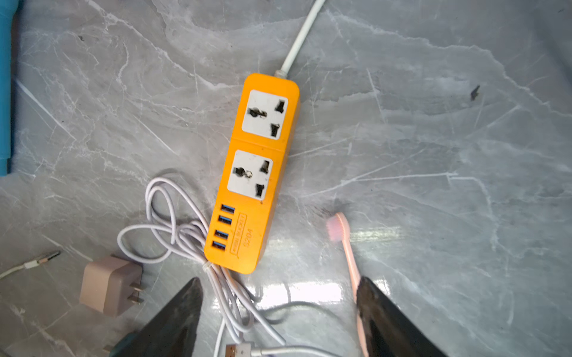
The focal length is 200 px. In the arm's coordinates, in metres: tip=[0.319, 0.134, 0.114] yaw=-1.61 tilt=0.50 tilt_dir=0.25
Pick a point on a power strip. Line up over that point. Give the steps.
Power strip: pixel (272, 203)
Spot straight below the gripper: (297, 232)
Gap right in the image ≈ -0.019 m
Gap up in the image ≈ 0.028 m
Image right, in the arm's axes = (cos(yaw), sin(yaw)) = (cos(-1.61), sin(-1.61)) = (-0.039, -0.999)
Image up, in the arm's axes = (-sin(yaw), cos(yaw)) = (0.999, -0.039)
Move = gap right × image right + gap up × image up = -0.019 × (-0.039, -0.999) + 0.028 × (0.999, -0.039) = (0.029, 0.018) m
Target = tip + move = (0.319, 0.134) + (0.029, 0.018) = (0.348, 0.152) m
Length of the move = √(0.029² + 0.018²) = 0.034 m
Lined up to begin with (within 0.02 m)? 0.034 ≥ 0.02, so no
